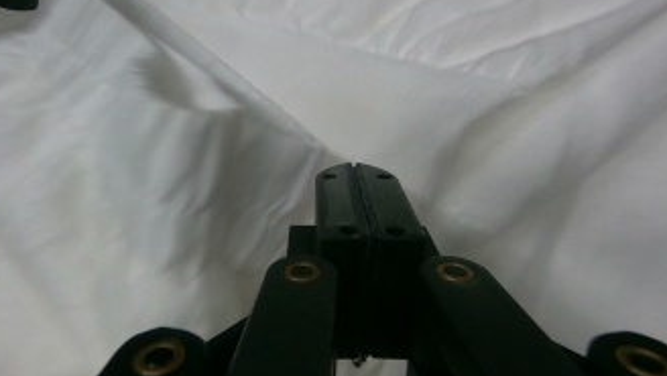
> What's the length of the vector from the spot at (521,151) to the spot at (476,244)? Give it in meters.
~0.046 meters
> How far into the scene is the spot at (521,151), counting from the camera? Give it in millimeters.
The camera is 185 millimeters from the spot at (521,151).
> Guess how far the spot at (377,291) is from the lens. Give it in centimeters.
The spot at (377,291) sits about 8.2 centimeters away.
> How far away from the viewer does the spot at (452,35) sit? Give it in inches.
It's 8.9 inches away.
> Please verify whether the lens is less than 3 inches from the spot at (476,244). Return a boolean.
False
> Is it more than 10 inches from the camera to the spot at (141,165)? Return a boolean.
False
